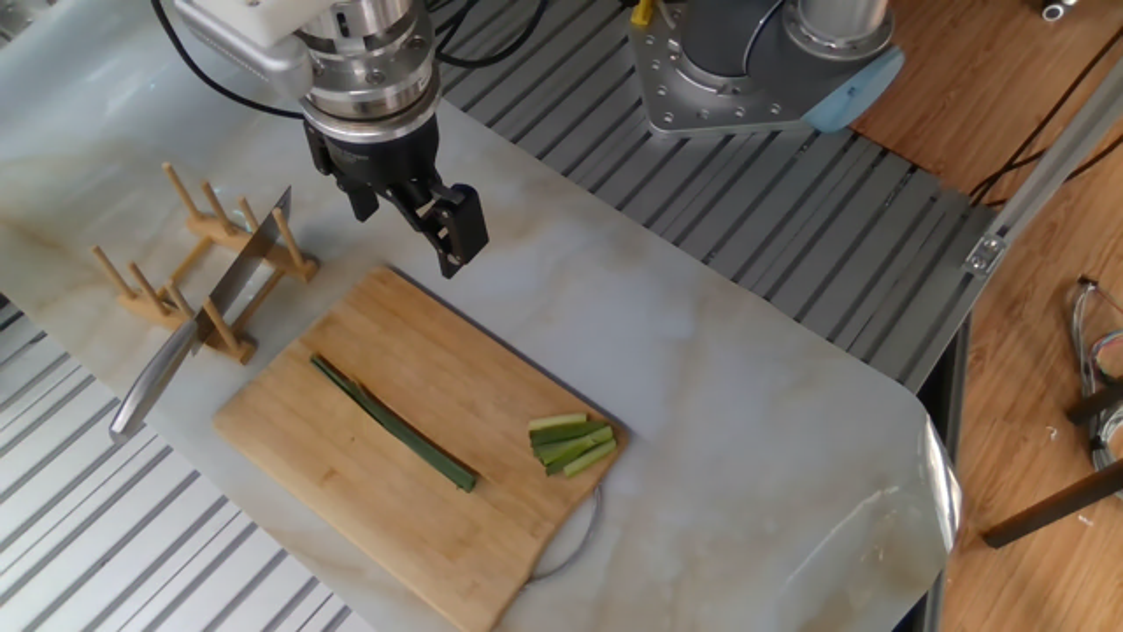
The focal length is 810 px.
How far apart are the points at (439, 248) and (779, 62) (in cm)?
49.8
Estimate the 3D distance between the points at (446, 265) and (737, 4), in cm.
50.8
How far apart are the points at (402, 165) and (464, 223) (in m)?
0.059
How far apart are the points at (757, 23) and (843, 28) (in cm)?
12.0
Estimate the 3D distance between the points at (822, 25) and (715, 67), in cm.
18.9
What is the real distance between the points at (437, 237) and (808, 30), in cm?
48.2
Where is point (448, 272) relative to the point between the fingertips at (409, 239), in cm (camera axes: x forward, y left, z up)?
-2.6, -3.4, -2.8
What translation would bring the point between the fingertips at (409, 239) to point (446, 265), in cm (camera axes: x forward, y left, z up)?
-3.4, -3.4, -2.3
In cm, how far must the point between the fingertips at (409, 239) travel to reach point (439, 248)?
6.7
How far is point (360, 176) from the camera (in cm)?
52.8
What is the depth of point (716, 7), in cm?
91.8
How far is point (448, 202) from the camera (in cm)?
53.8
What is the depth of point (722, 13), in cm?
91.8
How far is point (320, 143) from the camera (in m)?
0.590
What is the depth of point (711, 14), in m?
0.929
